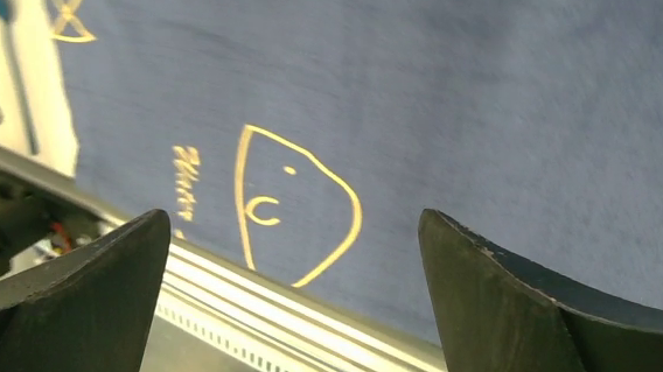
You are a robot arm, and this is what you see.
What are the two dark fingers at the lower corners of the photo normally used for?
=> They are used for gripping and holding objects.
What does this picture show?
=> It shows a dark blue cloth-like surface with yellow line drawings on it, seen between two dark gripper fingers.
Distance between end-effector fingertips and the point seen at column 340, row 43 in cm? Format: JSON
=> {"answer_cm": 17.8}
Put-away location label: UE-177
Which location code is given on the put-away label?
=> UE-177
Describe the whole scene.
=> A dark blue surface fills most of the view, with a yellow outlined shape, some yellow lettering-like marks and part of another drawing towards the left. A pale ridged strip runs along its lower edge, and two dark gripper fingers reach in from the lower corners. The picture is slightly blurry.
